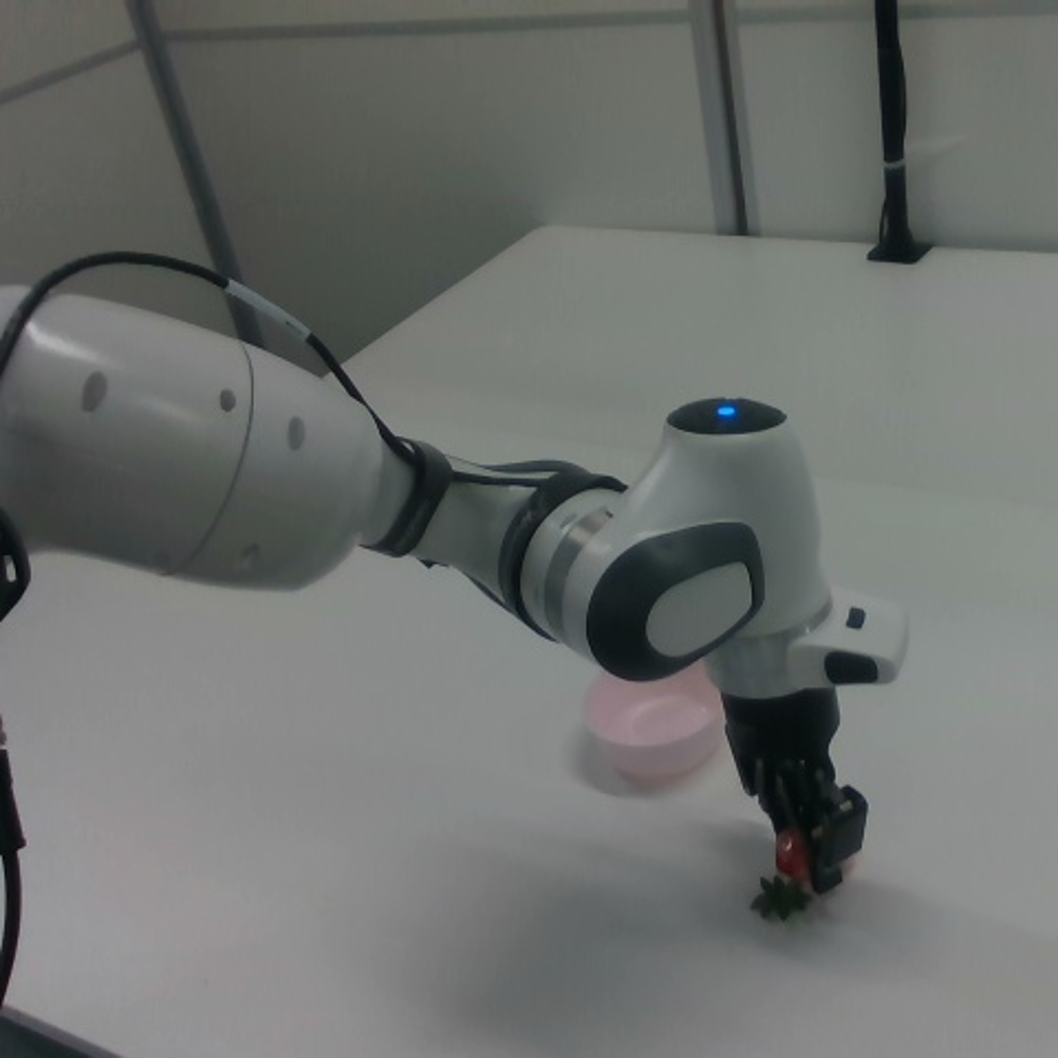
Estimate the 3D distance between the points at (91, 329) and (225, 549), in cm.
10.3
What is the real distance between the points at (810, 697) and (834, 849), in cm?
10.7
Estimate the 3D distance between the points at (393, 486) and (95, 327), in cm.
21.4
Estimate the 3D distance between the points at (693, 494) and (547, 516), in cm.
8.9
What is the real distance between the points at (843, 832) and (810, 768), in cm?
4.7
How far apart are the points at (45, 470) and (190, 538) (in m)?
0.06
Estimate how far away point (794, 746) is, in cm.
84.2
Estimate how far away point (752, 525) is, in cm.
75.5
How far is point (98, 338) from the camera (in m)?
0.53
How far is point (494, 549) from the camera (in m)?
0.79
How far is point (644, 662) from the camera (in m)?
0.73
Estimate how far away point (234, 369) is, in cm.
56.6
